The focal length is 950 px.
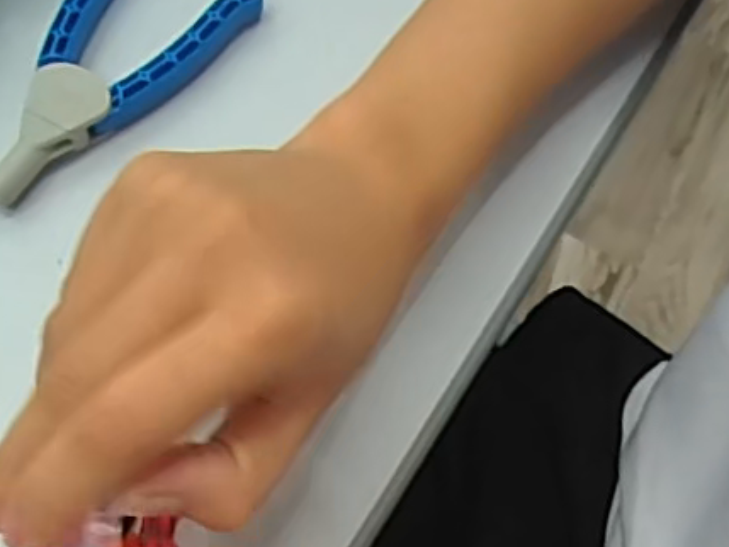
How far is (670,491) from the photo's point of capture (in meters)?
0.372

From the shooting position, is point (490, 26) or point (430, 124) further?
point (490, 26)

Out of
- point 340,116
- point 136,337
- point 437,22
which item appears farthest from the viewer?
point 437,22

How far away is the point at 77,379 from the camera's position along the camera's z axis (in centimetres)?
20.6

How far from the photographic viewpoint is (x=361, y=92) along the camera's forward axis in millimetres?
286

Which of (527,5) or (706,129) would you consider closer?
(527,5)

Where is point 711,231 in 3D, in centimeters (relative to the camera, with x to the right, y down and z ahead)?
(40.1, -4.8, 112.1)

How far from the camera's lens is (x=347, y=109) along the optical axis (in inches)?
11.05

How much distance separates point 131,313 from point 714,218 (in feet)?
3.401

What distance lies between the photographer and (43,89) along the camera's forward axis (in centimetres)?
34.1

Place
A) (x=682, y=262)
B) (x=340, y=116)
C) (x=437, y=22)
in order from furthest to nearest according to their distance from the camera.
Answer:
1. (x=682, y=262)
2. (x=437, y=22)
3. (x=340, y=116)

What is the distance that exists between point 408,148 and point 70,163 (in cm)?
13.8

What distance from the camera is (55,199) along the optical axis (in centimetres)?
33.9

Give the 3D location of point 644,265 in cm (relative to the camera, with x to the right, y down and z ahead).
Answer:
(31.5, -0.9, 108.7)

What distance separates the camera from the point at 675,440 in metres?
0.377

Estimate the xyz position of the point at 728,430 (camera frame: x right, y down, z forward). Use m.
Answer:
(0.130, 0.057, 0.349)

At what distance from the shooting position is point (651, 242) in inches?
43.50

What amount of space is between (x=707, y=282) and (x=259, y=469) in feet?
3.148

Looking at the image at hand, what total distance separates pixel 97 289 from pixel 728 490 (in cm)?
23.8

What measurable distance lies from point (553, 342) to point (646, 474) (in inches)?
5.60

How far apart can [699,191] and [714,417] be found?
0.850 metres

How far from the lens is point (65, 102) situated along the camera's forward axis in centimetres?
34.0

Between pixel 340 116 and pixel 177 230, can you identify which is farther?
pixel 340 116
